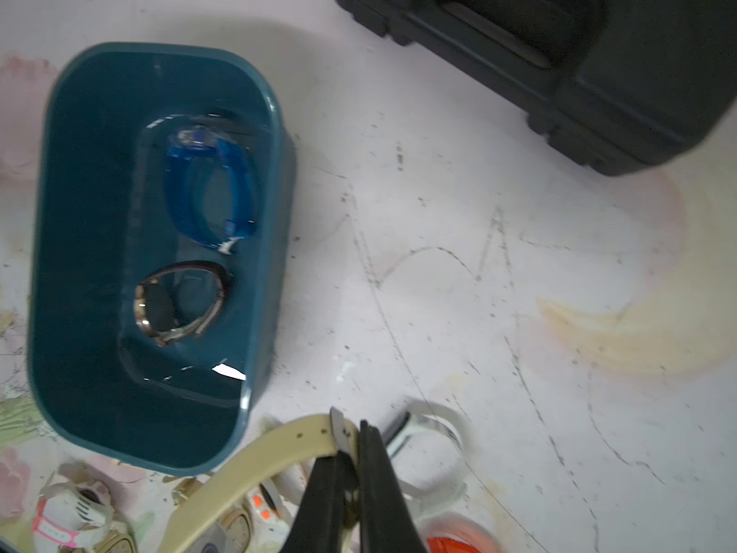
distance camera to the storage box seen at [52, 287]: 0.199 m.
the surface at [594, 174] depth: 0.216 m.
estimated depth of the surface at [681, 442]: 0.222 m.
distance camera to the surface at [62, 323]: 0.208 m.
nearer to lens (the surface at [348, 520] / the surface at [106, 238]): The surface at [348, 520].
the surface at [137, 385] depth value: 0.247 m.
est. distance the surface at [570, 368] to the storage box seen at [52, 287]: 0.362 m.
